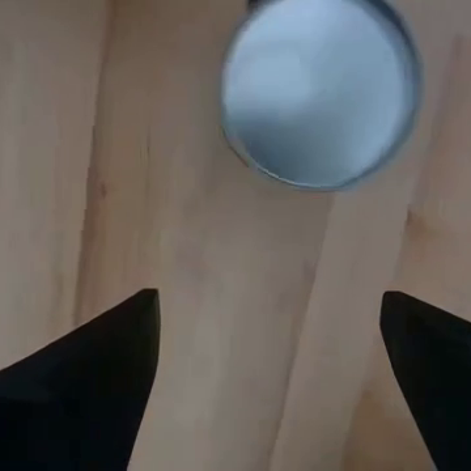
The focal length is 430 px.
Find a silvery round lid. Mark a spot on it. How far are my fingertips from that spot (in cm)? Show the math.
Where the fingertips would meet: pixel (278, 313), depth ≈ 11.0 cm
Silvery round lid: pixel (322, 67), depth ≈ 14.1 cm
Forward = object depth − fingertip depth = 14.1 − 11.0 = 3.1 cm
Right of the fingertips ≈ 1.8 cm
Down from the fingertips ≈ -7.6 cm
Straight-line distance = √(forward² + right² + down²) = √(3.1² + 1.8² + (-7.6)²) = 8.4 cm
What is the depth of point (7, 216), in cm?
24.0
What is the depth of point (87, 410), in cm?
6.5
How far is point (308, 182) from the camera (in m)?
0.149
